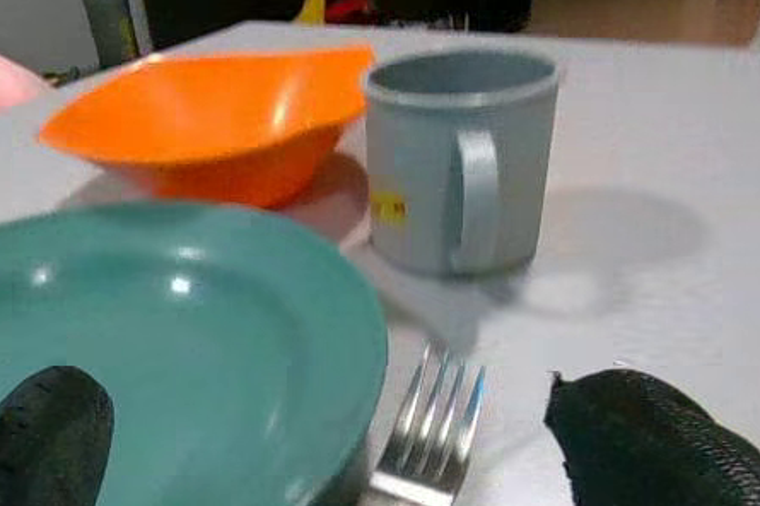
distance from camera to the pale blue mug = 24.4 cm.
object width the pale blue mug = 7.0 cm.
